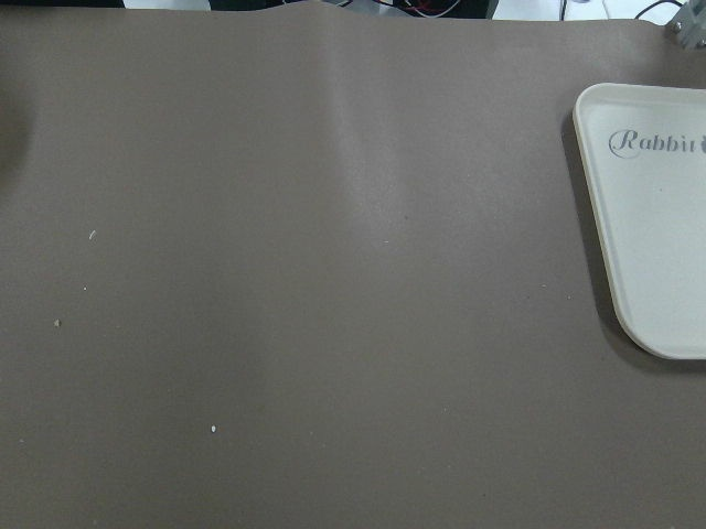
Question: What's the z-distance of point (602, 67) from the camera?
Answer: about 42.5 cm

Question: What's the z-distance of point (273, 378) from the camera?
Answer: about 30.1 cm

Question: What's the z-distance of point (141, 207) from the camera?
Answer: about 33.7 cm

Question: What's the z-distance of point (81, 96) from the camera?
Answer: about 36.7 cm

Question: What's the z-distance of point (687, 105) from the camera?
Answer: about 41.5 cm

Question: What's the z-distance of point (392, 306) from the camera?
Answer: about 32.6 cm

